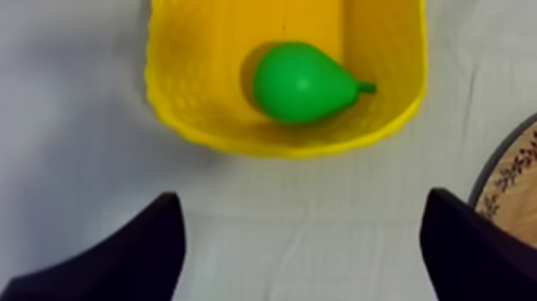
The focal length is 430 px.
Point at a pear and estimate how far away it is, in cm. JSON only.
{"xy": [304, 82], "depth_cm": 32.9}
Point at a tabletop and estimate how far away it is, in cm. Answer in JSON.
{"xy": [60, 172], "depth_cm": 37.1}
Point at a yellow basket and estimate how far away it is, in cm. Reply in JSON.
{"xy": [166, 51], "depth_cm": 28.3}
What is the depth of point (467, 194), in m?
0.40
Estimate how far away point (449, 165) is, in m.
0.40
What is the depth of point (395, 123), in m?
0.28
